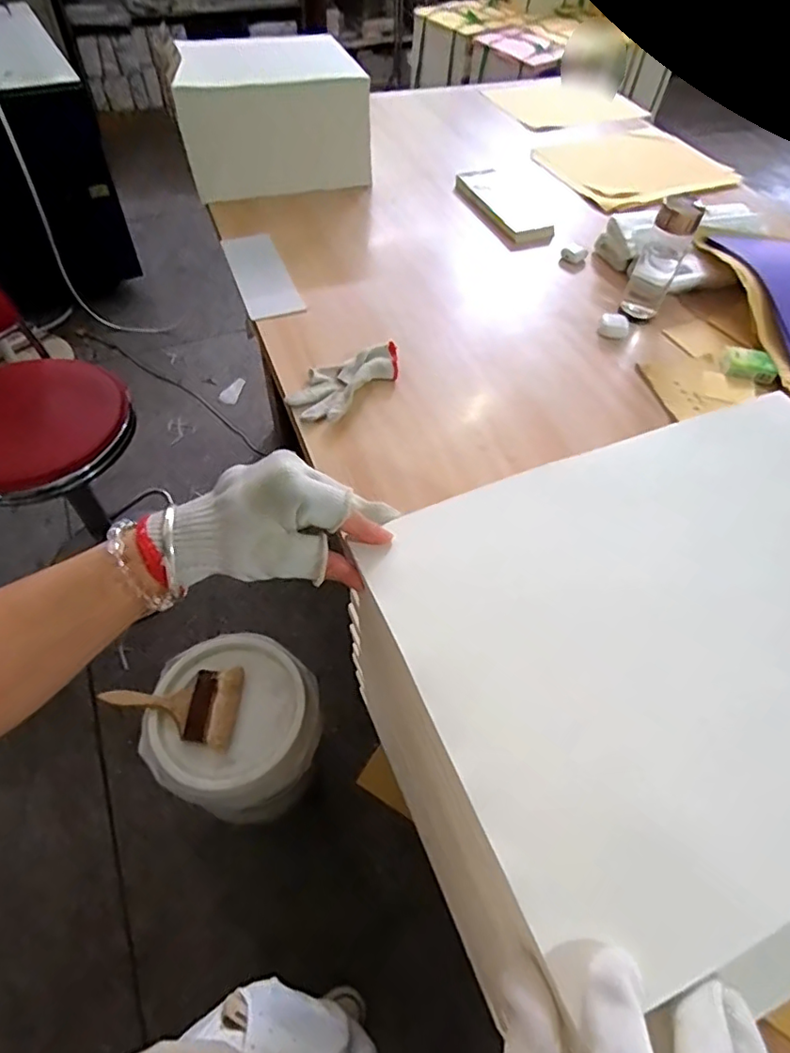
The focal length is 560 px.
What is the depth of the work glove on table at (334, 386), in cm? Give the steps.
Edges: (286, 404), (398, 363)
Physical size ≈ 18.1 cm
Size in pixels = √((398 - 286)² + (404 - 363)²) = 119 px
Depth = focal length · physical size / size in pixels = 560 · 18.1 / 119 = 85.2 cm
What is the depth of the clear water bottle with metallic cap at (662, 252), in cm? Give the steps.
Edges: (690, 197), (629, 319)
Physical size ≈ 22.8 cm
Size in pixels = √((690 - 629)² + (319 - 197)²) = 136 px
Depth = focal length · physical size / size in pixels = 560 · 22.8 / 136 = 93.9 cm
